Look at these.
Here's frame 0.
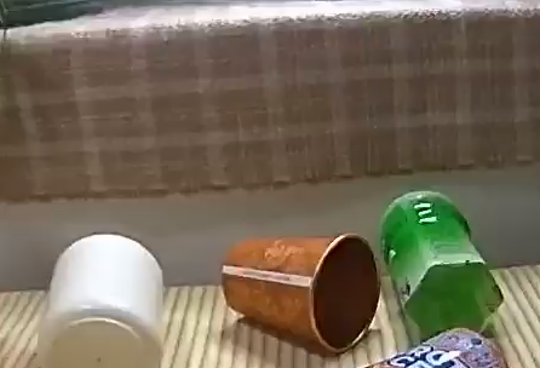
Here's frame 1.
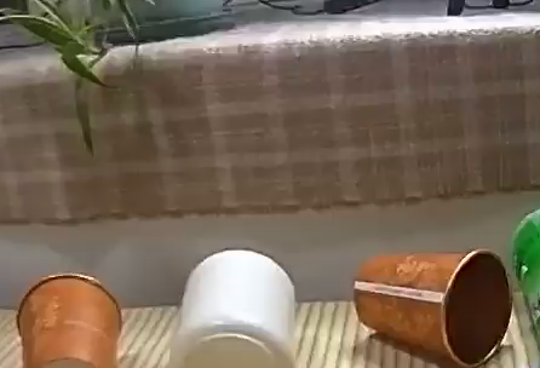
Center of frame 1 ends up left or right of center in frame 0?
left
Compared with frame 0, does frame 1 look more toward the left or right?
left
